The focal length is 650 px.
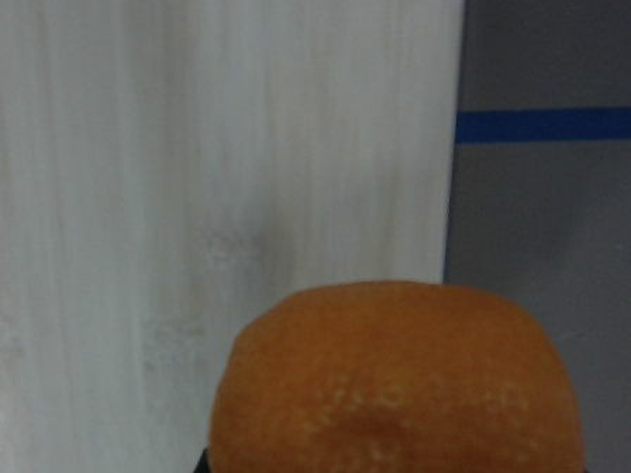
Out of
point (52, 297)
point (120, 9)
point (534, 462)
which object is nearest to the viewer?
point (534, 462)

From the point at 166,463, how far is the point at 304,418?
5.06 inches

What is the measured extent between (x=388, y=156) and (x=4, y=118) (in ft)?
0.362

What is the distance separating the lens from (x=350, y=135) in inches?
7.49

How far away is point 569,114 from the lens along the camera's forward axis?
197mm

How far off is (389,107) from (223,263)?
0.069m

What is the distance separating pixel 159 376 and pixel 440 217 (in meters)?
0.104

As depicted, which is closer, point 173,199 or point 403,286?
point 403,286

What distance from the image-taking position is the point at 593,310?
21.7 cm

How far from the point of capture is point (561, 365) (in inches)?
5.06

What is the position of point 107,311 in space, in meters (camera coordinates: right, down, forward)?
(-0.065, 0.024, 0.206)

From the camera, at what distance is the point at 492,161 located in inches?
7.89

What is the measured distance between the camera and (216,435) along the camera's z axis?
126 millimetres

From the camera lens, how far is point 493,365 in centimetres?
11.4

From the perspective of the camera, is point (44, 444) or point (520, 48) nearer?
point (520, 48)

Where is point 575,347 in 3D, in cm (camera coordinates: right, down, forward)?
(8.9, 3.8, 22.1)

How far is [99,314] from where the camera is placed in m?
0.207

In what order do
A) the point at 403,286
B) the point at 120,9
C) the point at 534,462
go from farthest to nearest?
the point at 120,9 > the point at 403,286 > the point at 534,462

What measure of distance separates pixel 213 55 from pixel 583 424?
178 millimetres

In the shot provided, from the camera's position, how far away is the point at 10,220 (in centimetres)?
19.7

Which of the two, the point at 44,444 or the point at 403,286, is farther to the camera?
the point at 44,444

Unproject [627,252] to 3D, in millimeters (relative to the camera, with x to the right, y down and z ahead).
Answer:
(102, 5, 211)

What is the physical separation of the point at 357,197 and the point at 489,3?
0.067 meters
